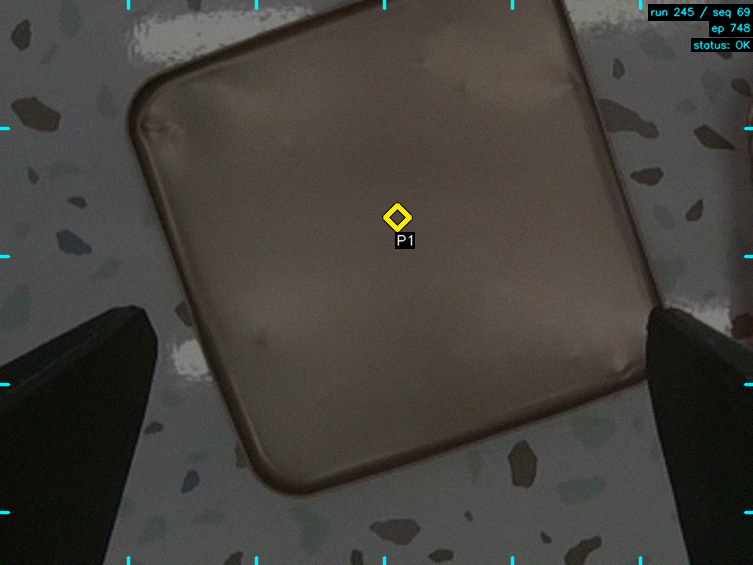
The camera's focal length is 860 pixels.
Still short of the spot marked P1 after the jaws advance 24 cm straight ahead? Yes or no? No.
